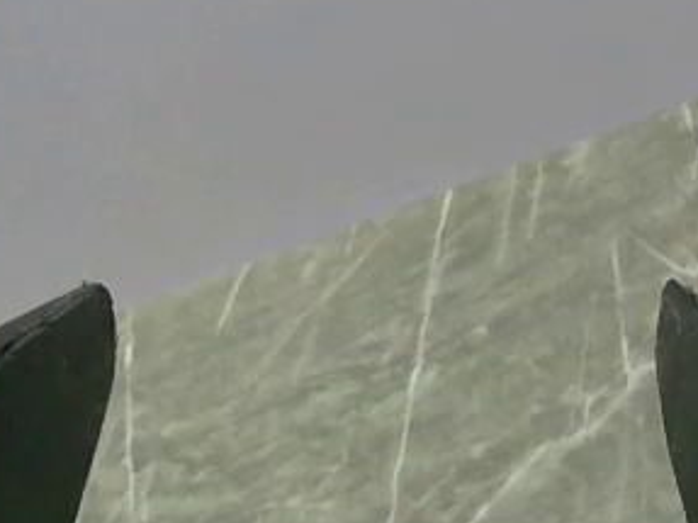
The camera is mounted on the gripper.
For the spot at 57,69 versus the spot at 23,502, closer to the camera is the spot at 23,502.
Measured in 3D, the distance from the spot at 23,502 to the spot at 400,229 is 0.513 metres.
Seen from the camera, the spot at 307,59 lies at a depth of 0.575 metres.
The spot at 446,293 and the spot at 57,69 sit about 0.266 metres from each other.
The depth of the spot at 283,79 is 0.583 metres.
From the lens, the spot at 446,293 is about 0.568 metres away.
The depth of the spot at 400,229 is 0.628 metres.
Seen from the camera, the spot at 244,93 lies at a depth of 0.589 metres.
